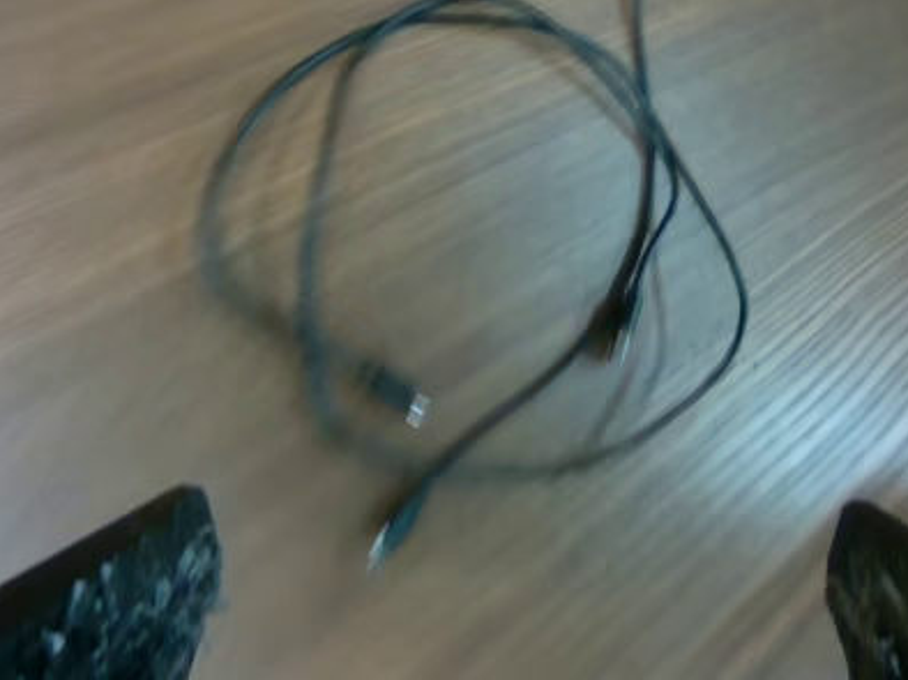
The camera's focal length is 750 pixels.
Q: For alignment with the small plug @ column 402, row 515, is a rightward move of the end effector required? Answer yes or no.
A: No.
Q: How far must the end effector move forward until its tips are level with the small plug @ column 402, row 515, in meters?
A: The fingertips would come level with the small plug @ column 402, row 515 after a forward move of 0.120 metres.
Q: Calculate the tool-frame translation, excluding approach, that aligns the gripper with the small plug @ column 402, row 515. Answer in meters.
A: The in-plane displacement from the gripper axis to the small plug @ column 402, row 515 amounts to 0.044 metres to the left and 0.115 metres down.
